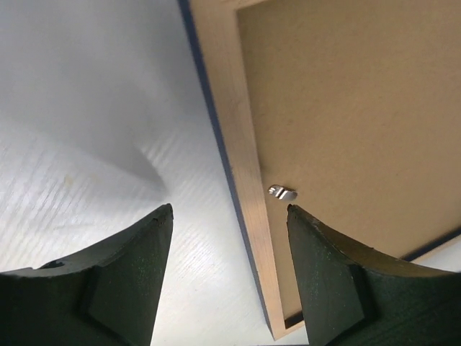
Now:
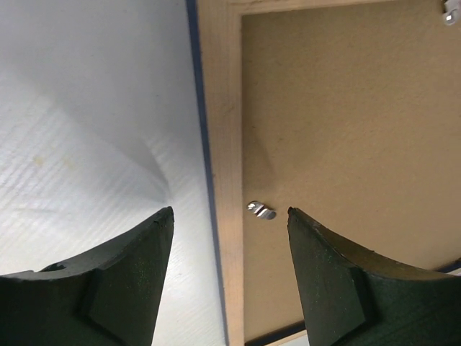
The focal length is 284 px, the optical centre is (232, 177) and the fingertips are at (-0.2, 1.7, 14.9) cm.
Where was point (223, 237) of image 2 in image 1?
[249, 224]
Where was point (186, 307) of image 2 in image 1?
[223, 295]
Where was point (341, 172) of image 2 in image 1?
[355, 143]
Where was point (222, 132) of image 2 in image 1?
[233, 125]
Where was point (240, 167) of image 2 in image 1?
[256, 155]
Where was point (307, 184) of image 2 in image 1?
[324, 161]
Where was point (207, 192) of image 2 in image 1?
[228, 183]
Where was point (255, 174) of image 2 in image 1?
[271, 159]
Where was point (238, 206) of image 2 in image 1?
[259, 192]
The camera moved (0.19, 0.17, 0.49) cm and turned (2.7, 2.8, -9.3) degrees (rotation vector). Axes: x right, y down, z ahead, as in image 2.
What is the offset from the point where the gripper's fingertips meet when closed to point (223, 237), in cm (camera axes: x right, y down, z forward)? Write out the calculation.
Same point in image 1: (249, 224)
Lens distortion: small
Without the rotation = (249, 224) rotated by (-2.7, -2.8, 9.3) degrees = (226, 239)
Parallax in x = 226 - 223 = 3 px, too small to triangulate
Depth by eye ≈ 17.8 cm
Right of the camera = (x - centre x) · depth / focal length = (223 - 232) · 17.8 / 284 = -0.6 cm
Down from the camera = (y - centre y) · depth / focal length = (237 - 177) · 17.8 / 284 = 3.8 cm
Offset = (right, down, depth) - fingertips = (-0.6, 3.8, 17.8) - (-0.2, 1.7, 14.9) = (-0.4, 2.1, 2.9) cm
Between the fingers? no
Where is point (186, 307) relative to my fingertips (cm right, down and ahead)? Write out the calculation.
Same point in image 1: (223, 295)
Lens distortion: small
Without the rotation = (223, 295) rotated by (-2.7, -2.8, 9.3) degrees = (188, 307)
Parallax in x = 188 - 186 = 2 px, too small to triangulate
Depth by eye ≈ 22.8 cm
Right of the camera = (x - centre x) · depth / focal length = (186 - 232) · 22.8 / 284 = -3.7 cm
Down from the camera = (y - centre y) · depth / focal length = (307 - 177) · 22.8 / 284 = 10.4 cm
Offset = (right, down, depth) - fingertips = (-3.7, 10.4, 22.8) - (-0.2, 1.7, 14.9) = (-3.5, 8.7, 7.9) cm
Between the fingers? no
